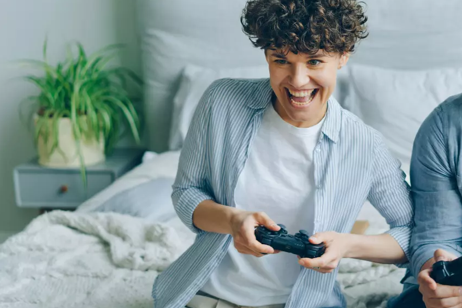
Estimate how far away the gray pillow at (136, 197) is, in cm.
199.1
